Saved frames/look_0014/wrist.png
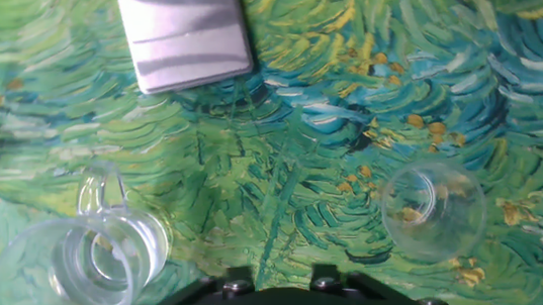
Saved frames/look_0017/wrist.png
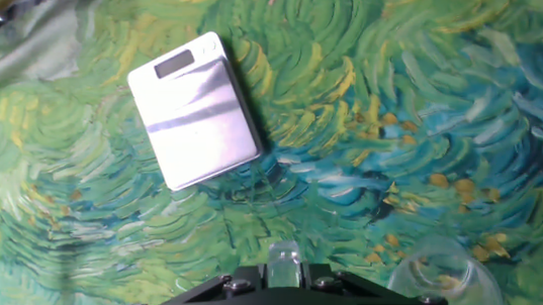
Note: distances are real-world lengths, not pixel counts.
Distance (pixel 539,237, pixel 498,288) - 5.4 centimeters
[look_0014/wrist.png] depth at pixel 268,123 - 42.7 centimeters
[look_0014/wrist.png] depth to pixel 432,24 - 42.1 centimeters
